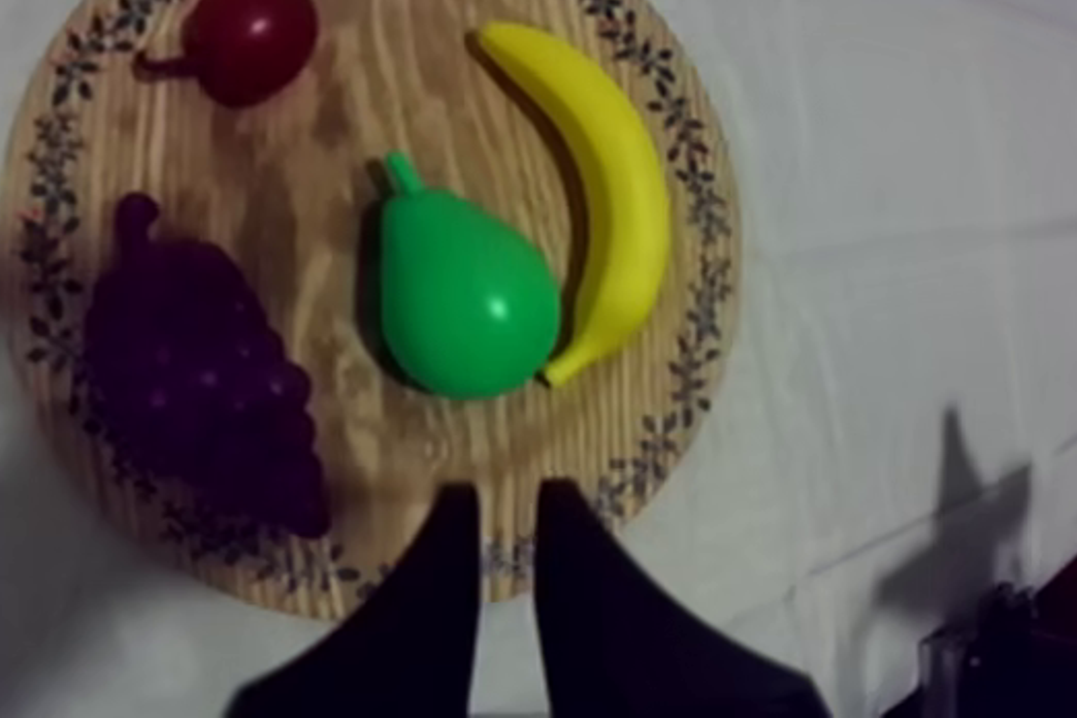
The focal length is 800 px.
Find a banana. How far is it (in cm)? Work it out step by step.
Pixel: (574, 91)
Edges: (558, 37), (618, 349)
Apparent size = sqrt((618 - 558)**2 + (349 - 37)**2) = 318 px
Actual size ~ 13.6 cm
Depth = focal length * actual size / apparent size = 800 * 13.6 / 318 = 34.2 cm
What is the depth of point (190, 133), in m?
0.30
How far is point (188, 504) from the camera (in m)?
0.29
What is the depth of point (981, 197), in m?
0.47
